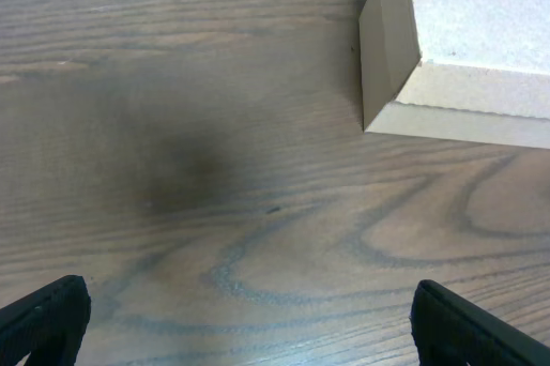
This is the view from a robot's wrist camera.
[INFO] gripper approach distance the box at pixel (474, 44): 16.4 cm
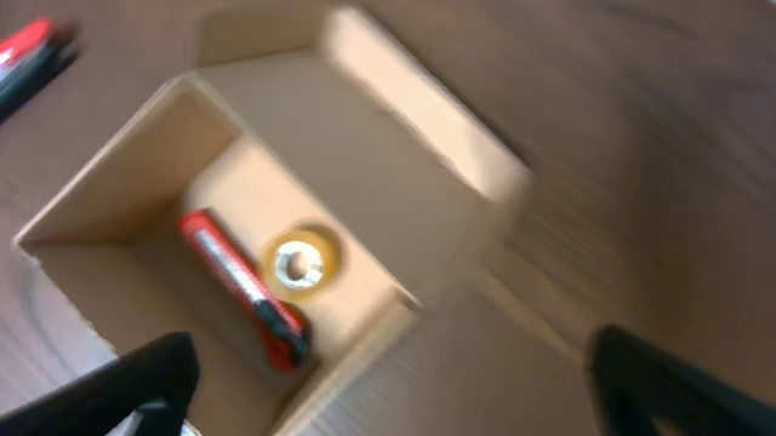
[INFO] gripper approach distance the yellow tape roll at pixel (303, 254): 19.0 cm
